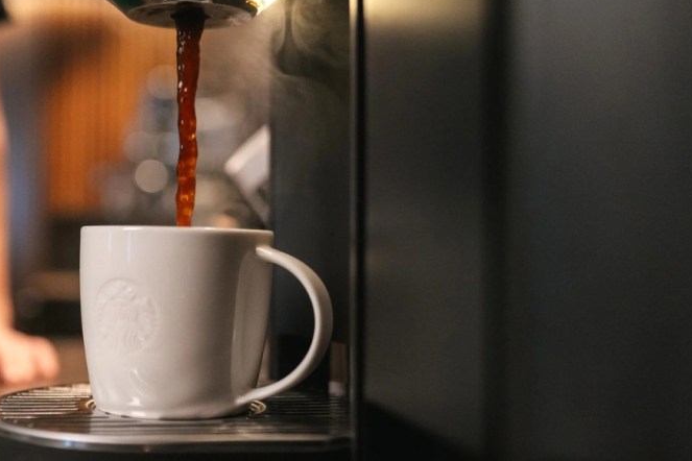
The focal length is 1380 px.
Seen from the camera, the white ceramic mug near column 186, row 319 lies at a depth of 63.4cm.
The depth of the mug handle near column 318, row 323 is 64.5cm.
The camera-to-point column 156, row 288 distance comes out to 63.2cm.
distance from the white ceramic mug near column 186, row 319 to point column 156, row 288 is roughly 2.0cm
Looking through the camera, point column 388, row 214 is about 61.7cm away.
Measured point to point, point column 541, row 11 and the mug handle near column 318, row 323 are 17.8cm apart.
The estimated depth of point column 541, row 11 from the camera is 56.7cm.
